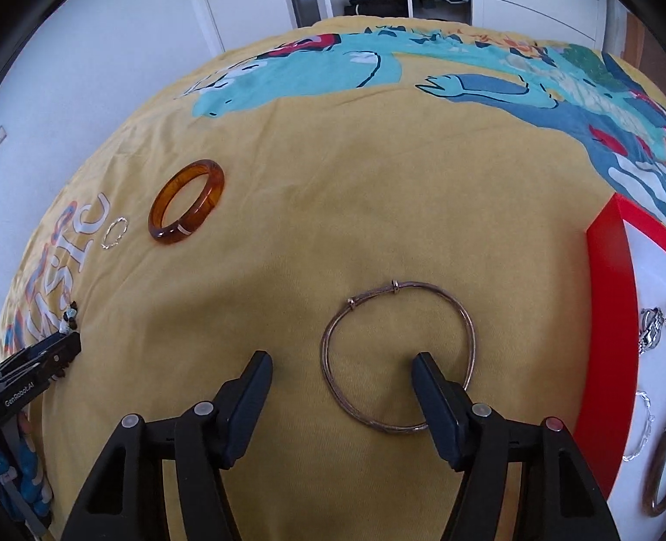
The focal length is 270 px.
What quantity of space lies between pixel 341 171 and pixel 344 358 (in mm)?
113

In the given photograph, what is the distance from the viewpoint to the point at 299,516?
2.90 inches

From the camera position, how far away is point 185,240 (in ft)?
0.525

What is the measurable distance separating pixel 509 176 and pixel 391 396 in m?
0.148

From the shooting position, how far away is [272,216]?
152 mm

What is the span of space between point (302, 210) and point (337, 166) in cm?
4.1

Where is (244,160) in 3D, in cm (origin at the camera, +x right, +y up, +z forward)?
(-6.9, 8.6, 18.7)

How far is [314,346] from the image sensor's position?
0.112m

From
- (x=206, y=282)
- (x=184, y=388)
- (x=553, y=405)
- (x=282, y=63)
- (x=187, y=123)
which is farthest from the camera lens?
(x=282, y=63)

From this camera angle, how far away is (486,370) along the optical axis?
0.091 metres

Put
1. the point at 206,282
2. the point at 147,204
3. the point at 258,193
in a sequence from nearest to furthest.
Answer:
the point at 206,282 → the point at 258,193 → the point at 147,204

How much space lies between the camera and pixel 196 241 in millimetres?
157

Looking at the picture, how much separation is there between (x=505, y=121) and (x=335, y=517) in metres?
0.285

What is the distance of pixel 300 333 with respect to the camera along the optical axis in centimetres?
11.5

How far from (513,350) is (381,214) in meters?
0.094

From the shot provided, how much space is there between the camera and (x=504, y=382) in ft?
0.282

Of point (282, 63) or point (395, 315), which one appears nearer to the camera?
point (395, 315)

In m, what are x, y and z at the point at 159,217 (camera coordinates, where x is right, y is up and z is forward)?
(-0.141, 0.045, 0.182)

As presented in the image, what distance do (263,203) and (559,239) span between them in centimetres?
17.7

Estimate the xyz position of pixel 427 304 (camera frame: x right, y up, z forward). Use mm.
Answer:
(41, -15, 111)

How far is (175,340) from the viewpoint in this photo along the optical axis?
0.121 metres

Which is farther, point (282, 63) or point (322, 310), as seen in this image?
point (282, 63)
